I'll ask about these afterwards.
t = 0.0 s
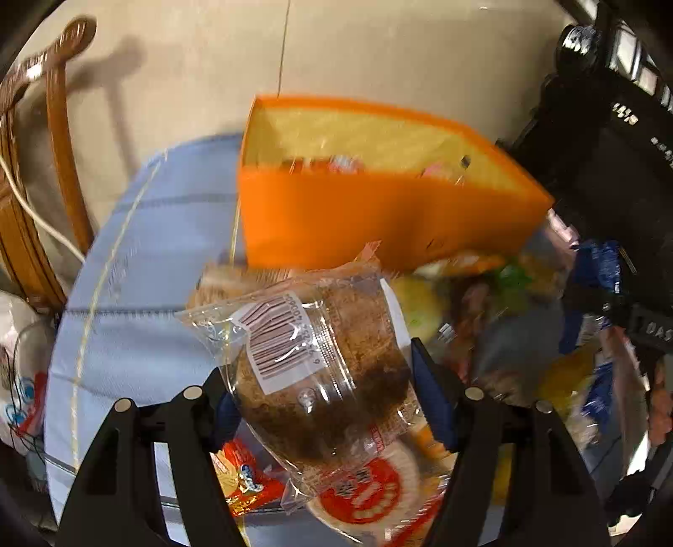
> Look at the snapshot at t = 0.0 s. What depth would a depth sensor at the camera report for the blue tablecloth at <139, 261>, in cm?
Somewhere near 20.1 cm.
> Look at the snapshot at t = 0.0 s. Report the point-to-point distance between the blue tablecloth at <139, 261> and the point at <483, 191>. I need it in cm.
They're about 31.2 cm apart.
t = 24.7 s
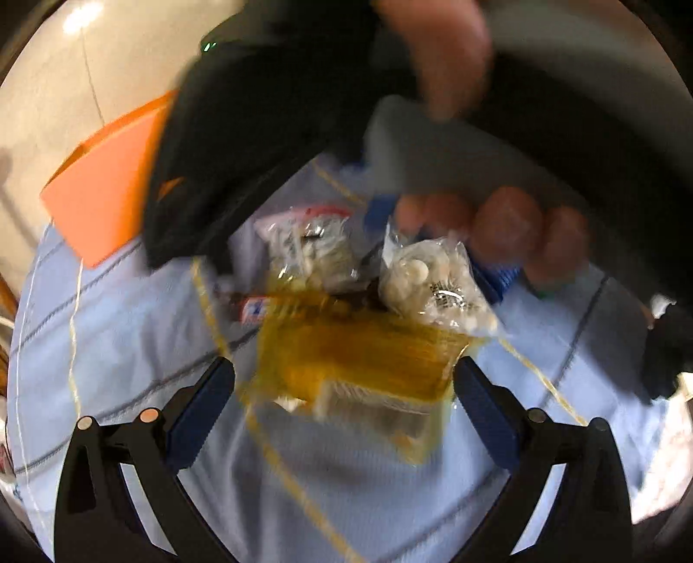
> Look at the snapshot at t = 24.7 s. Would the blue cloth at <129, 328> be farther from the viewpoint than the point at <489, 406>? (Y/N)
Y
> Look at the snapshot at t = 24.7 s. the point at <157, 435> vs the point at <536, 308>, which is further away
The point at <536, 308> is farther.
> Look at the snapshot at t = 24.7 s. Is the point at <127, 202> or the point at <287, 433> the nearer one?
The point at <287, 433>, it seems.
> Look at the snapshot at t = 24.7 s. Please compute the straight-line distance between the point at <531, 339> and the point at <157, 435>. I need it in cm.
It comes to 22.7 cm.
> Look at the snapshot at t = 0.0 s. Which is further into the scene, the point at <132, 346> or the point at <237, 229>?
Probably the point at <237, 229>.
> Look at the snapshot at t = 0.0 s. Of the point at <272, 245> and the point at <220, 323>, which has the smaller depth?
The point at <220, 323> sits closer.
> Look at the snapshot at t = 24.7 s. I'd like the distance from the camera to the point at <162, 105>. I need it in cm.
Approximately 14.0 cm.
